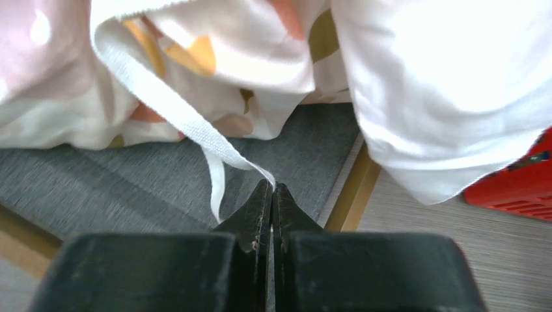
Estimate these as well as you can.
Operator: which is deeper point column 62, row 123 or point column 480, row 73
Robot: Point column 62, row 123
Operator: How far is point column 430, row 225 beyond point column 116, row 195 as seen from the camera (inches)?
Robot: Approximately 4.3 inches
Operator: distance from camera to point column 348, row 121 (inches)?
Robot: Approximately 9.6 inches
